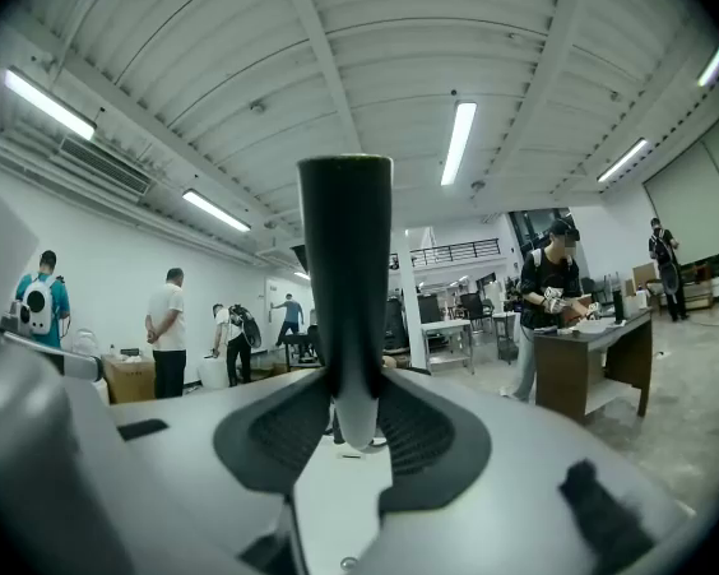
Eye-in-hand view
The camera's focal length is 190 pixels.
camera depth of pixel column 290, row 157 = 1.94 meters
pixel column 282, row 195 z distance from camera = 2.65 meters
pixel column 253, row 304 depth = 4.55 meters
